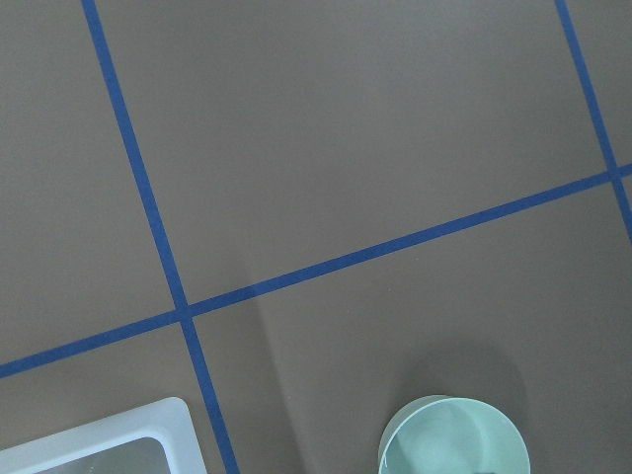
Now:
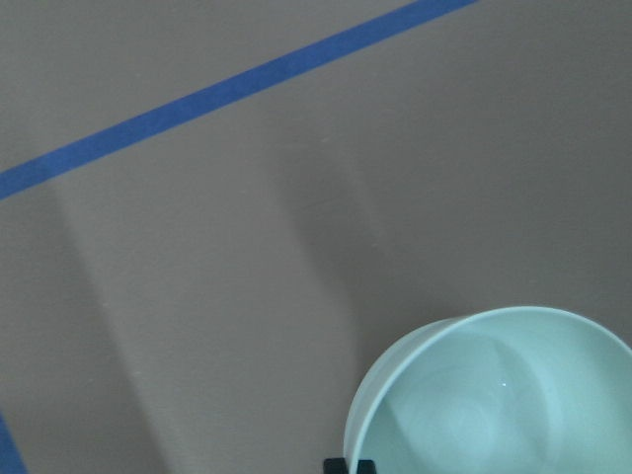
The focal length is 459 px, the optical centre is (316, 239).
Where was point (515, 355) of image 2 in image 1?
[475, 409]
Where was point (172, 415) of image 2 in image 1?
[301, 420]
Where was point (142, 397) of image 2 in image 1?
[288, 409]
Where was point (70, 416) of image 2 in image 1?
[252, 415]
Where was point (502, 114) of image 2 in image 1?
[481, 283]
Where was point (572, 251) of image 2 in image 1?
[510, 357]
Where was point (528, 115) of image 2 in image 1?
[495, 285]
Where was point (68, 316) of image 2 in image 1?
[257, 365]
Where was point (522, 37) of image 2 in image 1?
[496, 245]
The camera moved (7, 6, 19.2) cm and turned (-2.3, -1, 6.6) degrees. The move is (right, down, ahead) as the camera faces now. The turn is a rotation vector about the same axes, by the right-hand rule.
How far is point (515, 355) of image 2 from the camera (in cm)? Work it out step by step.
In image 1: (475, 409)
Lens distortion: small
With the camera's turn undone = (475, 409) rotated by (2.3, 1, -6.6) degrees = (499, 370)
Disparity in x = 499 - 515 = -16 px
Pixels from centre = 499 - 316 = 183 px
Depth = (focal length * move right - pixels from centre * move ahead) / disparity = (459 * 7 - 183 * 19.2) / (-16) = (3213 - 3513.6) / (-16) = -300.6 / (-16) = 18.8 cm
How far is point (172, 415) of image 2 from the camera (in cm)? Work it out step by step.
In image 1: (301, 420)
Lens distortion: small
With the camera's turn undone = (301, 420) rotated by (2.3, 1, -6.6) degrees = (329, 399)
Disparity in x = 329 - 172 = 157 px
Pixels from centre = 329 - 316 = 13 px
Depth = (focal length * move right - pixels from centre * move ahead) / disparity = (459 * 7 - 13 * 19.2) / 157 = (3213 - 249.6) / 157 = 2963.4 / 157 = 18.9 cm
